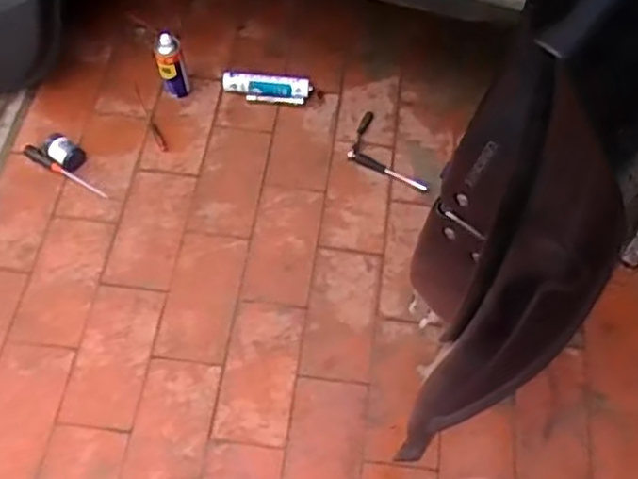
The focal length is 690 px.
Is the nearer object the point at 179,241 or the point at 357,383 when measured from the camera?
the point at 357,383

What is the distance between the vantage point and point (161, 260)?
1551 millimetres

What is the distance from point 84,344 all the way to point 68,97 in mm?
670

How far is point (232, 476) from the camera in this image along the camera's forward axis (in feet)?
4.408

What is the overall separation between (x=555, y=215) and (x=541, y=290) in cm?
8.8

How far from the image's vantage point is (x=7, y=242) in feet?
5.115

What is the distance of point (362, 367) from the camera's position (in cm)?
144.8

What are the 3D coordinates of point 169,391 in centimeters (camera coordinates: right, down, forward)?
(-30.1, 30.6, 140.1)

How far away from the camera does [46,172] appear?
1633 millimetres

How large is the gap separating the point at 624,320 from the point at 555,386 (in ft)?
0.745

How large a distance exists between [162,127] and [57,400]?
69.1 centimetres

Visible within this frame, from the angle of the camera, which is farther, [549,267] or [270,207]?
[270,207]

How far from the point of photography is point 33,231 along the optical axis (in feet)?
5.174

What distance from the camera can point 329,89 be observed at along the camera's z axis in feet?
5.735

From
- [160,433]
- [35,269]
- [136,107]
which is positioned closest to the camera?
[160,433]

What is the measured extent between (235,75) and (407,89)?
0.446 m

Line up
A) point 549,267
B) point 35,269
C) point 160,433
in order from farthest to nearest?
point 35,269
point 160,433
point 549,267

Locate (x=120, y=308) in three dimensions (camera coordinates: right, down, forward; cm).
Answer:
(-42.1, 14.7, 148.3)

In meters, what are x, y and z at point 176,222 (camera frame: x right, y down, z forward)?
(-0.326, -0.038, 1.599)

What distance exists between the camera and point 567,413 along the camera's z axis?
141.1cm

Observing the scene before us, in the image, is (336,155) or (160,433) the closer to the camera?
(160,433)

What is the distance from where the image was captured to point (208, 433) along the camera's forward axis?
1.370 m

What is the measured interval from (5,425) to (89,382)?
0.172 metres
